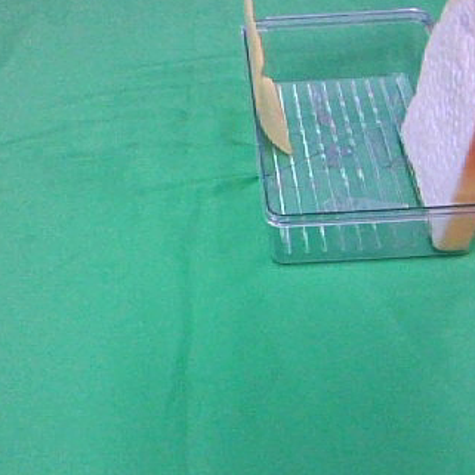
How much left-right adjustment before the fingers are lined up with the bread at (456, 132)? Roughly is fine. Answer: It's 14cm right.
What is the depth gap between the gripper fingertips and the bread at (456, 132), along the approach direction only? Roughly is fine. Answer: The bread at (456, 132): 29cm.
